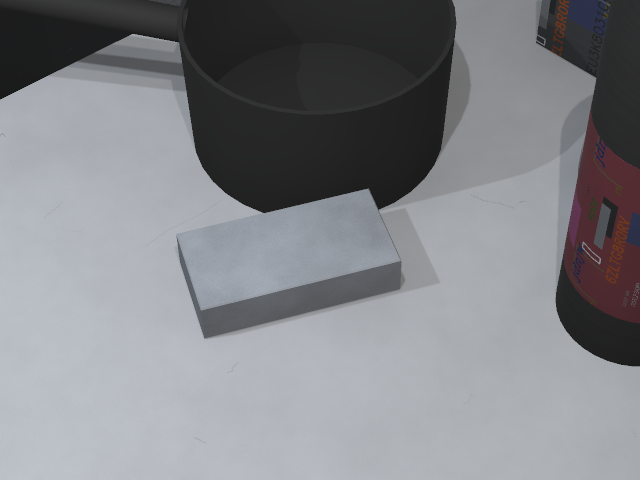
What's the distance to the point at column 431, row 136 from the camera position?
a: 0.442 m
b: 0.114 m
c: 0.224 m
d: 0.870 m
d

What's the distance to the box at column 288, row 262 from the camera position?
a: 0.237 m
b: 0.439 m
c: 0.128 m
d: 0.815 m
d

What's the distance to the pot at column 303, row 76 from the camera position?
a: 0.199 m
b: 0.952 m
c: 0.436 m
b

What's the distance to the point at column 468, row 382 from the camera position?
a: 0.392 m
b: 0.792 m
b

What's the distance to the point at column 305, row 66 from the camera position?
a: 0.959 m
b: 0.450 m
a

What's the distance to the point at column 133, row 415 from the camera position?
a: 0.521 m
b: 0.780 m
b

